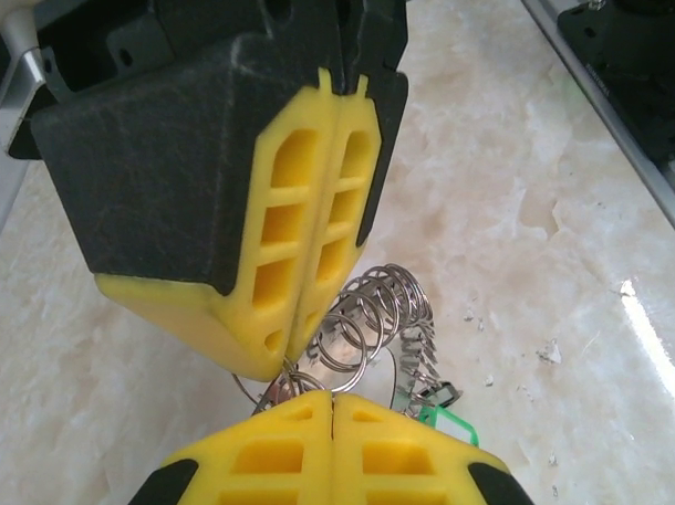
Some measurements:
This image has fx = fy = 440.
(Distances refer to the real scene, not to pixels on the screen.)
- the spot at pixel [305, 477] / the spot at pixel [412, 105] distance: 43 centimetres
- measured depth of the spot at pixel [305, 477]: 6 centimetres
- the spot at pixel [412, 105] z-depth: 44 centimetres
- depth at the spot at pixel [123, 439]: 35 centimetres
